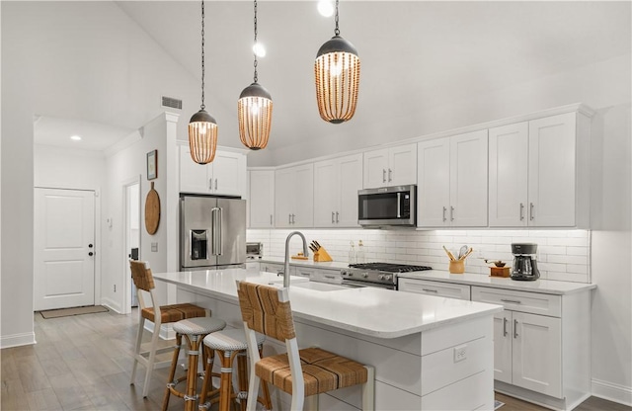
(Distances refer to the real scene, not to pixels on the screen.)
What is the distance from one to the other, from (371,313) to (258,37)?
4190 mm

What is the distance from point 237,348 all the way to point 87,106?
14.5ft

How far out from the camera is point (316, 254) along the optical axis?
18.9 feet

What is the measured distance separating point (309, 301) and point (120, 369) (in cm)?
263

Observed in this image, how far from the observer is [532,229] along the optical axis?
3705mm

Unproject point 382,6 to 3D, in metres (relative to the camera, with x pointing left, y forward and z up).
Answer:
(-0.62, 4.07, 1.86)

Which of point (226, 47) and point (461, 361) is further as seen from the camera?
point (226, 47)

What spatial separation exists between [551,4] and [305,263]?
375 centimetres

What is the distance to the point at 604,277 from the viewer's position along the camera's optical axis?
11.7 ft

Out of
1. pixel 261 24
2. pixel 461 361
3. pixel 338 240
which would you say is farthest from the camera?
pixel 338 240

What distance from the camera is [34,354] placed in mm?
4609

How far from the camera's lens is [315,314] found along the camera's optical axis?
209 cm

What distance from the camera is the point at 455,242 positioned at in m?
4.60

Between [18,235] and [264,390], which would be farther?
[18,235]

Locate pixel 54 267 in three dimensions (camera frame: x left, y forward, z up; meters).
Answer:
(4.28, 7.14, -1.01)

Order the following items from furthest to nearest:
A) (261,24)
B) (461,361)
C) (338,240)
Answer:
(338,240), (261,24), (461,361)

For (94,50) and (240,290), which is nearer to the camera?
(240,290)

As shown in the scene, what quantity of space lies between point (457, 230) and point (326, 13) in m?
2.61

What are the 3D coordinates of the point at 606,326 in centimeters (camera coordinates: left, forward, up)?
(-236, 354, -98)

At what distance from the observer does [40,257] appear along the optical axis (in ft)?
23.1

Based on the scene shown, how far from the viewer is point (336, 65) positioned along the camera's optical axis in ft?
7.26

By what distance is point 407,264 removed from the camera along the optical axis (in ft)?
16.6

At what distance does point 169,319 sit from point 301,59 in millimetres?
3381
